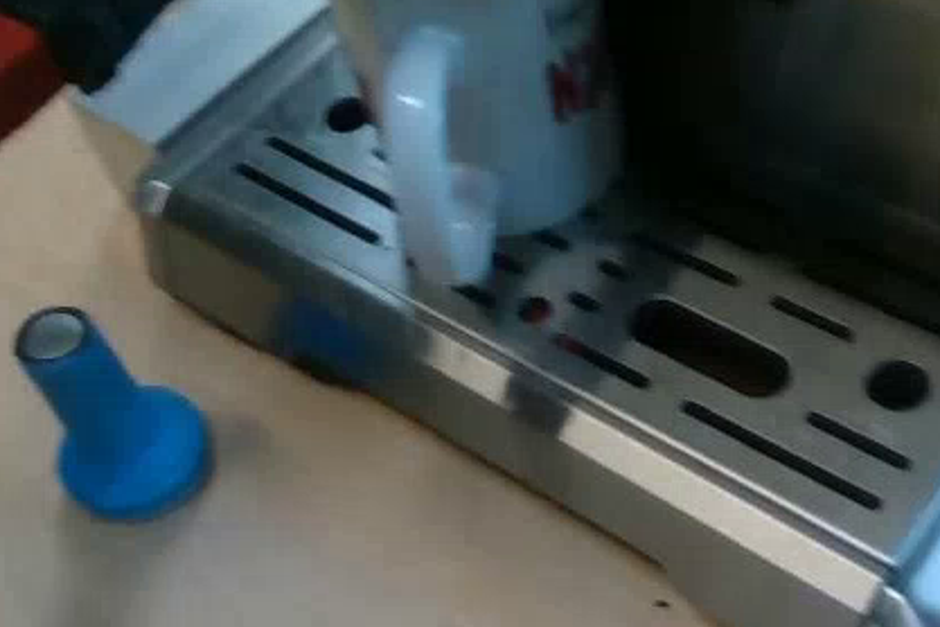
- Scanning the photo from right to left, which object comes up first: the blue tamper or the mug?
- The mug.
- If y grows downward from the top of the photo, does the blue tamper have a smaller y than the mug?
- No.
- Taking the top-left corner as the origin, which would have the minimum y pixel coordinate, the mug or the blue tamper?
- The mug.
- If a robot asked for the item further left, in the camera's view, chose wrongly, which did it take, the mug or the blue tamper?
- The mug.
